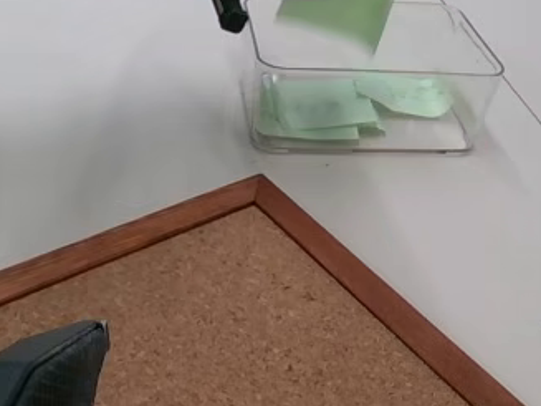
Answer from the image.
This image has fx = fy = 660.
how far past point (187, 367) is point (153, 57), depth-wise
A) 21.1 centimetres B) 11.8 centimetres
A
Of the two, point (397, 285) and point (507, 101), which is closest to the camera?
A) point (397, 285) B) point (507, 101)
A
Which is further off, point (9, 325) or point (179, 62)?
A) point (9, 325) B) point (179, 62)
B
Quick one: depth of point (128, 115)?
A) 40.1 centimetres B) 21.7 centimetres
A
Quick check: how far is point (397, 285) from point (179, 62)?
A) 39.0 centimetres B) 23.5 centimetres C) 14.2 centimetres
B
